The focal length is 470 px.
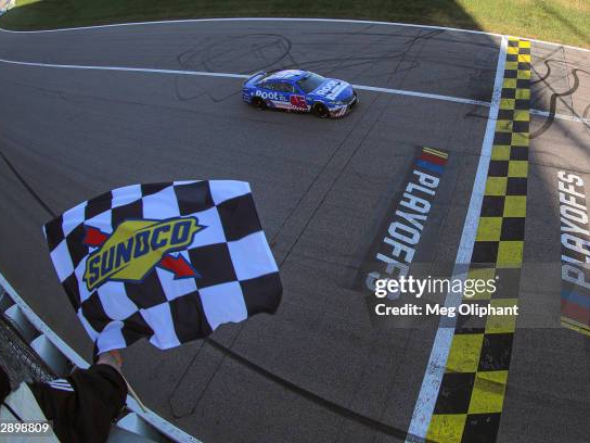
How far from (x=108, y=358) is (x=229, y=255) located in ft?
3.83

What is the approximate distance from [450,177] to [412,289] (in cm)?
330

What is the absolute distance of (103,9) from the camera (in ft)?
86.8

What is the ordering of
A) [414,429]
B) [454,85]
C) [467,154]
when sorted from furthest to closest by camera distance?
[454,85] > [467,154] > [414,429]

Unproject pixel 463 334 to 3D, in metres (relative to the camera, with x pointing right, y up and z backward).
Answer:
(2.40, -1.61, -6.68)

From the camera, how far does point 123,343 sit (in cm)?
358

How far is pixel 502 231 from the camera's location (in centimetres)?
828

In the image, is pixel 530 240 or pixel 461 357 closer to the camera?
pixel 461 357

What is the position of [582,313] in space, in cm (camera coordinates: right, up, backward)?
(418, -133, -678)

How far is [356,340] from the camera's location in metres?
6.73

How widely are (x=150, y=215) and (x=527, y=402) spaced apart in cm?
501

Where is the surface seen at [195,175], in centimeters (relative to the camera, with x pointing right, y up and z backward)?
(-224, 104, -1072)

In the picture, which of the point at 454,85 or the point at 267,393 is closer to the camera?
the point at 267,393

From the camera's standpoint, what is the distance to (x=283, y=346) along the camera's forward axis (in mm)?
6765

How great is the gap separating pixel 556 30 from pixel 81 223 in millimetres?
16510

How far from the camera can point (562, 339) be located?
6468 millimetres

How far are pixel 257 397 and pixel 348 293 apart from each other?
85.8 inches

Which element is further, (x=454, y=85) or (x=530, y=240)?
(x=454, y=85)

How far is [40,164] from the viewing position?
12.0 meters

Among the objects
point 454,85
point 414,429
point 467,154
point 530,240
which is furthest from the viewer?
point 454,85

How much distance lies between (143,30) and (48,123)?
932cm

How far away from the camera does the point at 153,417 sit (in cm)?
587

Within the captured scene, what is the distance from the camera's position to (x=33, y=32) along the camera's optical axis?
2740 centimetres
